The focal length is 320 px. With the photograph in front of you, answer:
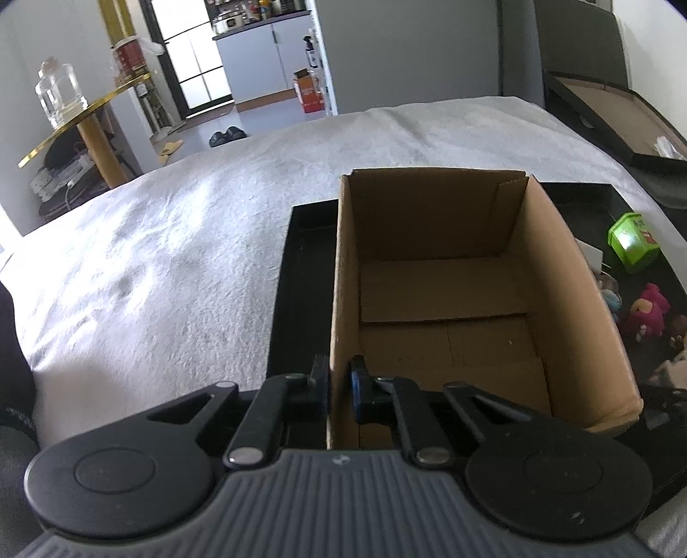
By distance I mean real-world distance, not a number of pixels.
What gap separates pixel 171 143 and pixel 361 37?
1763mm

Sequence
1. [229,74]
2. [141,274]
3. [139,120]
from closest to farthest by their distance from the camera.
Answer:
[141,274]
[139,120]
[229,74]

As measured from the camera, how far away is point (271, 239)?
14.18 inches

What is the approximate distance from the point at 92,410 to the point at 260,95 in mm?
2718

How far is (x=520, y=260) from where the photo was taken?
0.752 ft

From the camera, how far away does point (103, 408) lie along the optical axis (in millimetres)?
241

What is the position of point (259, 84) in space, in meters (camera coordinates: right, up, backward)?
(-0.646, 1.665, -2.220)

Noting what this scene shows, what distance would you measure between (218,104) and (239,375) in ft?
10.624

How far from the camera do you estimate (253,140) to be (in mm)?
619

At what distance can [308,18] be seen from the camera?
1.828 meters

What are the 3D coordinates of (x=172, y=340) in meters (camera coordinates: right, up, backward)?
(-0.163, -0.055, -0.282)

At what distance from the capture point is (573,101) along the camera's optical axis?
478 millimetres

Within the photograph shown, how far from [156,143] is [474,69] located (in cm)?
256.6

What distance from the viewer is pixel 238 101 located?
230.2cm

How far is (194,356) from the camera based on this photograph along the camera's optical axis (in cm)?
26.5

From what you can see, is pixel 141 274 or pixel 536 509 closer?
pixel 536 509

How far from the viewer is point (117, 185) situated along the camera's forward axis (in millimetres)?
867

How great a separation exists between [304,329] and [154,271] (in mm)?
248

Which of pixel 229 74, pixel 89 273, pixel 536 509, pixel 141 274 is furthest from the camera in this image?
pixel 229 74

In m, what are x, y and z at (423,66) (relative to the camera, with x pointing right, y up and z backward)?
(0.420, 1.075, -1.258)

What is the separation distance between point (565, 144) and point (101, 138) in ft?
4.072

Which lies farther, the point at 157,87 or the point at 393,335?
the point at 157,87

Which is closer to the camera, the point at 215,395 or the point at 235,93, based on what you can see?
the point at 215,395
